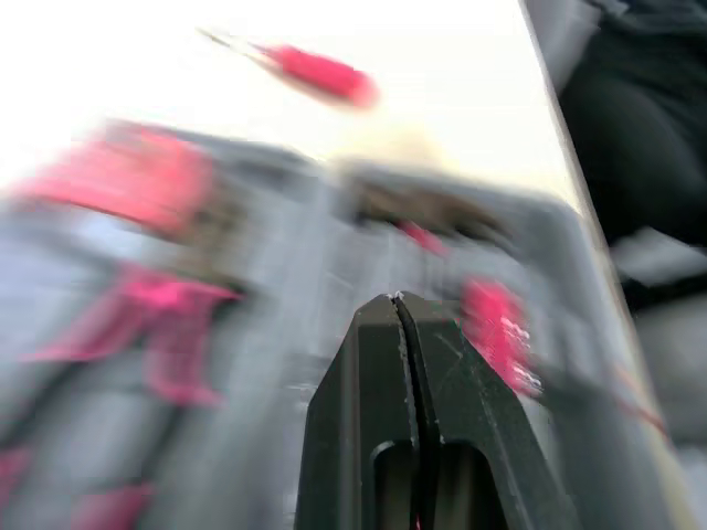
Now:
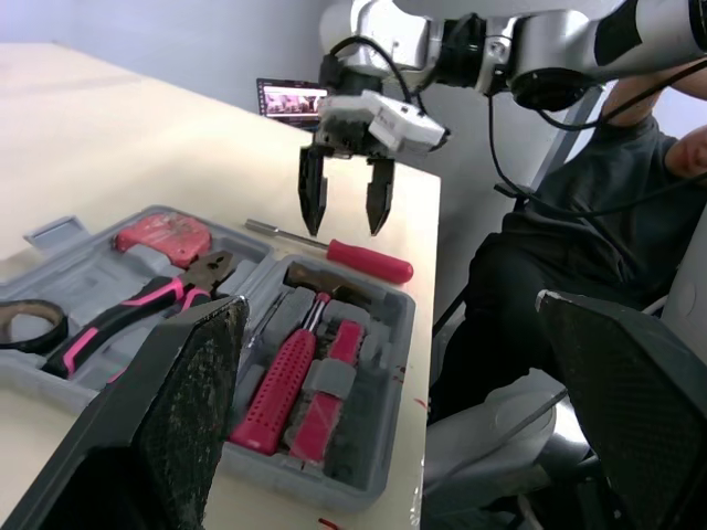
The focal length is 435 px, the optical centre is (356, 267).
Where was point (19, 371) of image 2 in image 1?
out of view
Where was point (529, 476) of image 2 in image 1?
out of view
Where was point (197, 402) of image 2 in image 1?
on the gripper
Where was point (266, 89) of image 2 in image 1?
out of view
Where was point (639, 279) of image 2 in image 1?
out of view
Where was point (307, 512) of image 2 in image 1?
out of view
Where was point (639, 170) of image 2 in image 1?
out of view
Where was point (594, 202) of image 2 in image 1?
out of view
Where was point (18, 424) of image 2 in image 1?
out of view
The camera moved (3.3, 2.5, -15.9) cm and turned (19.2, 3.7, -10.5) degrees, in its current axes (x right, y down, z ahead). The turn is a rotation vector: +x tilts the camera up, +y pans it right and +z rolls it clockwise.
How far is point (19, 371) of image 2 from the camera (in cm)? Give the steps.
In image 1: out of view, so can't triangulate
Estimated depth ≈ 21.5 cm
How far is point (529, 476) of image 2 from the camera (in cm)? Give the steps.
In image 1: out of view, so can't triangulate
Estimated depth ≈ 38.2 cm
